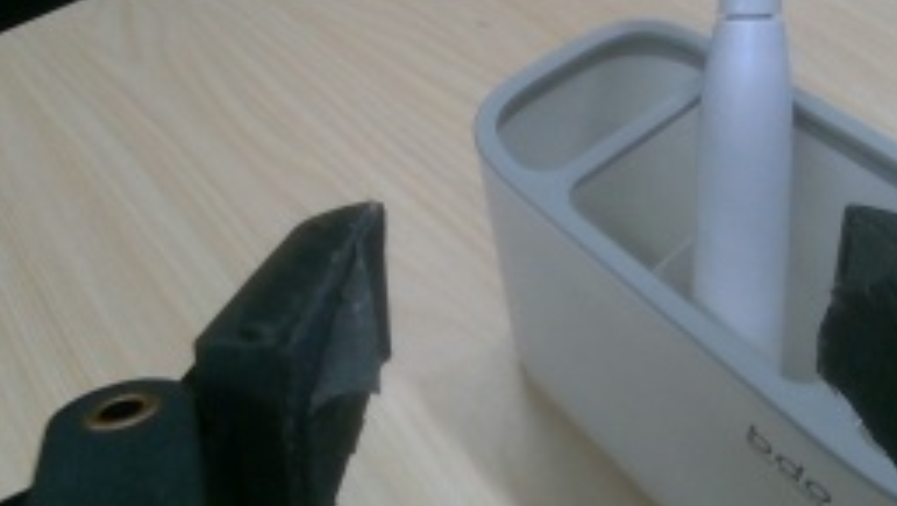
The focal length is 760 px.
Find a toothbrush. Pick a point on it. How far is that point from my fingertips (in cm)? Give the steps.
Where the fingertips would meet: pixel (599, 260), depth ≈ 11.2 cm
Toothbrush: pixel (745, 158), depth ≈ 18.8 cm
Forward = object depth - fingertip depth = 18.8 - 11.2 = 7.6 cm
Right of the fingertips ≈ 4.2 cm
Down from the fingertips ≈ -2.0 cm
Total distance = sqrt(forward^2 + right^2 + down^2) = sqrt(7.6^2 + 4.2^2 + (-2.0)^2) = 8.9 cm
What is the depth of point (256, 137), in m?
0.362
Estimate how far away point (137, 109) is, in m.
0.379
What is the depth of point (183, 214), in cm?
33.3
